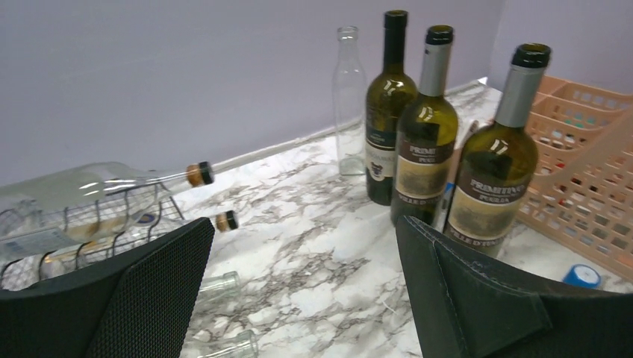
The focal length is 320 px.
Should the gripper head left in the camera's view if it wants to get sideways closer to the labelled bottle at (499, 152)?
no
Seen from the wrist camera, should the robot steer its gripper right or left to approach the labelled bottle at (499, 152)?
right
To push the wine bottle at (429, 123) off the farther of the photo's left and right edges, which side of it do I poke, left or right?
right
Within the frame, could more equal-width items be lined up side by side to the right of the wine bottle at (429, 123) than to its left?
no
